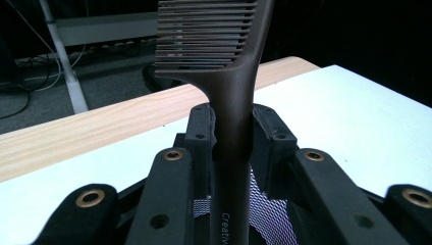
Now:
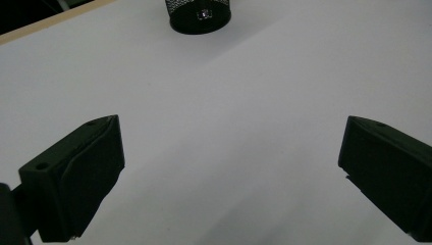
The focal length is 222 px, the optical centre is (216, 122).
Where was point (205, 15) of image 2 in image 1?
out of view
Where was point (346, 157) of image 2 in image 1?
on the gripper
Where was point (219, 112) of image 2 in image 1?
out of view
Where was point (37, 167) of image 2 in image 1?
on the gripper
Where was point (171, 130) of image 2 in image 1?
out of view
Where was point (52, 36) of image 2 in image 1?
out of view
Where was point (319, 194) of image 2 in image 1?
out of view
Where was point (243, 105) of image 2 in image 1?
out of view
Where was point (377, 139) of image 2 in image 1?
on the gripper
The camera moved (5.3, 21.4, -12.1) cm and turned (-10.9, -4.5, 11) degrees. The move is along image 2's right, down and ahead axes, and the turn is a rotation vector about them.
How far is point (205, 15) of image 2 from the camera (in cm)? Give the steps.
In image 1: out of view, so can't triangulate
Depth ≈ 25.8 cm
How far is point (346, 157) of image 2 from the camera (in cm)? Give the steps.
In image 1: it moves with the camera, so can't triangulate
Depth ≈ 8.8 cm
